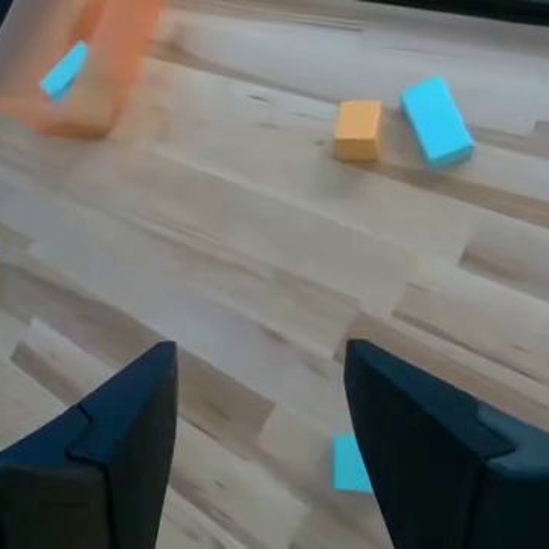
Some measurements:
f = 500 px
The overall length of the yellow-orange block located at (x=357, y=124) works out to 41 mm.
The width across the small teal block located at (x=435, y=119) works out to 31 mm.
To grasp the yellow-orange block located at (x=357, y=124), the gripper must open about 29 mm.
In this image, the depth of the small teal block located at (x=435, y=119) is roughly 339 mm.
